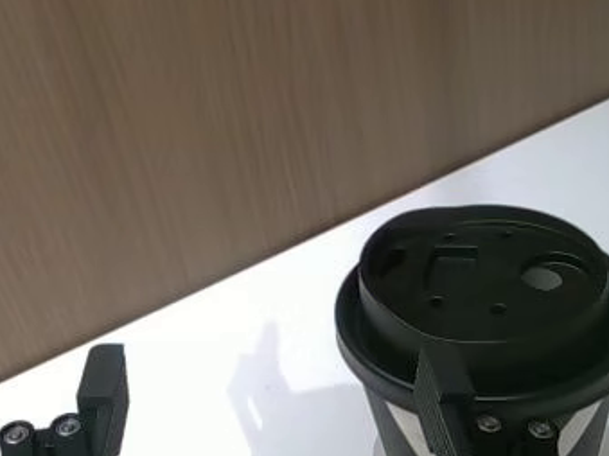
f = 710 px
camera-to-spot at pixel x=279, y=214 distance:
44.6 cm
camera-to-spot at pixel x=35, y=342 distance:
40.2 cm
camera-to-spot at pixel x=570, y=157 distance:
51.6 cm
camera-to-spot at pixel x=139, y=288 distance:
42.1 cm
camera-to-spot at pixel x=175, y=198 distance:
39.6 cm
camera-to-spot at pixel x=599, y=192 distance:
47.0 cm
